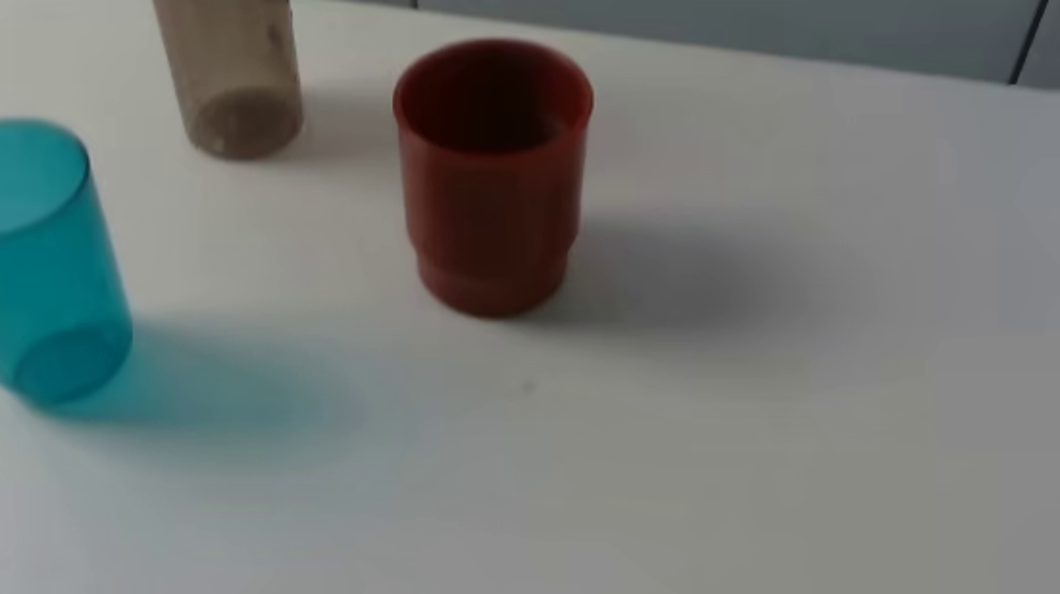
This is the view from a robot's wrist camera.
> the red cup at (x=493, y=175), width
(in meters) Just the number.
0.077
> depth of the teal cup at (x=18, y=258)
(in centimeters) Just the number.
43.0
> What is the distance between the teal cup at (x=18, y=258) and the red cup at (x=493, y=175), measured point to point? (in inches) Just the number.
7.1
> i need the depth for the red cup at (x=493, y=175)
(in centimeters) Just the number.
45.3
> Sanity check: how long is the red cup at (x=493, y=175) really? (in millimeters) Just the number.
117
